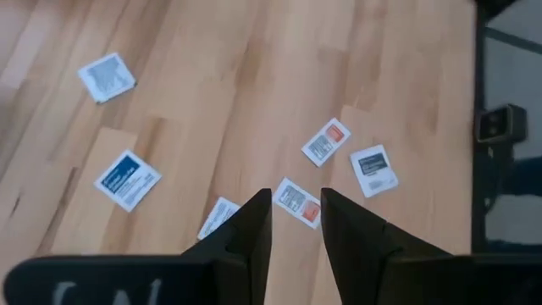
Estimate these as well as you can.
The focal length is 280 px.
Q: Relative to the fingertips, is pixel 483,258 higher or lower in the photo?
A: Lower
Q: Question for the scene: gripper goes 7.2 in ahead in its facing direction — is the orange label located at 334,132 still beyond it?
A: Yes
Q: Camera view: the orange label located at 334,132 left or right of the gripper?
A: Right
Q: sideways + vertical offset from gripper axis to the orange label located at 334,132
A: 2.6 in right and 1.5 in down
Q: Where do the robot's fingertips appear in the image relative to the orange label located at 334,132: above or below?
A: Below
